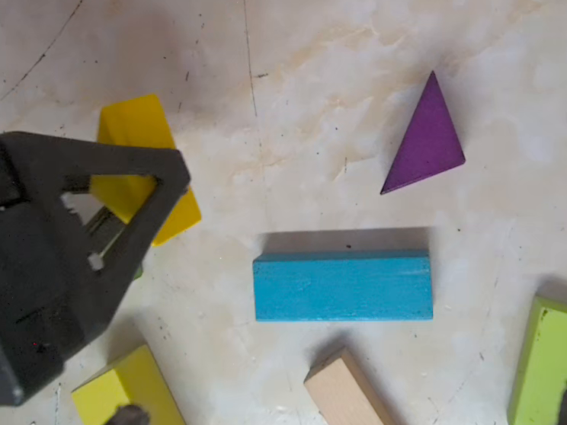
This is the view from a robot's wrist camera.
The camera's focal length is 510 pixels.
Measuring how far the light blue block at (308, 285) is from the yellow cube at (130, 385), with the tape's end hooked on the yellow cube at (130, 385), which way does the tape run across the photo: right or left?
right

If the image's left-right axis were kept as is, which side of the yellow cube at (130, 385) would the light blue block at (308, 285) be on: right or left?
right

